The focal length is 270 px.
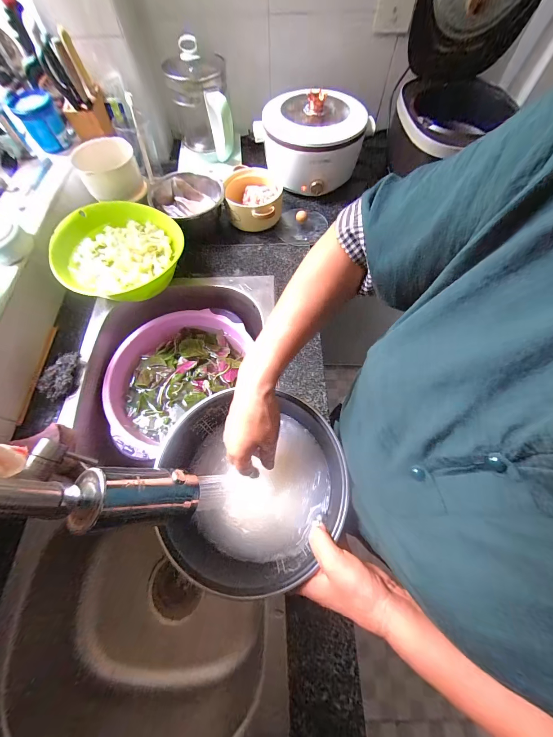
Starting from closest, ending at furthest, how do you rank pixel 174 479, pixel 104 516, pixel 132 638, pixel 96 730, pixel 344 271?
pixel 104 516 → pixel 174 479 → pixel 344 271 → pixel 96 730 → pixel 132 638

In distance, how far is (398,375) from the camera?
0.237 metres

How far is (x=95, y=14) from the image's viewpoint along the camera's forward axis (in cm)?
62.4

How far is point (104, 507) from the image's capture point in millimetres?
210

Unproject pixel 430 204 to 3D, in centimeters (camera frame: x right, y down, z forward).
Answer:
(12.4, -13.2, 21.7)

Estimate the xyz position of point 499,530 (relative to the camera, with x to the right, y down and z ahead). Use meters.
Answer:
(0.140, 0.102, 0.170)

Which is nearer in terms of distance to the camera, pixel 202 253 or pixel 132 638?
pixel 132 638

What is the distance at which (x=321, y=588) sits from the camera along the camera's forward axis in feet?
0.933

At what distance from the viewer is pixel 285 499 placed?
1.319 feet

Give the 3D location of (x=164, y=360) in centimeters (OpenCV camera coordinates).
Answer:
(-26.2, -1.8, 63.5)

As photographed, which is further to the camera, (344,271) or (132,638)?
(132,638)

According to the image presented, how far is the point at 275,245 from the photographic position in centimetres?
68.5

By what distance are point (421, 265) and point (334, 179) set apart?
63.4cm

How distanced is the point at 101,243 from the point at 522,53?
119.4 centimetres

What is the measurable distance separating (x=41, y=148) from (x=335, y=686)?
1199 mm

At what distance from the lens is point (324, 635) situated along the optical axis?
37.1cm

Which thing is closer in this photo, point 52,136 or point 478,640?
point 478,640

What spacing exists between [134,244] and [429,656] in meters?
0.777

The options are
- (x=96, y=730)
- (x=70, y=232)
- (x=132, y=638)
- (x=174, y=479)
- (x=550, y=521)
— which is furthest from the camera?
(x=70, y=232)

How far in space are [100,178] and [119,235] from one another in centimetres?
17.4

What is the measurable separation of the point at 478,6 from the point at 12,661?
5.080 feet

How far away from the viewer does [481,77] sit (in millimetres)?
741

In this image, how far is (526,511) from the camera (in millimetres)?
165
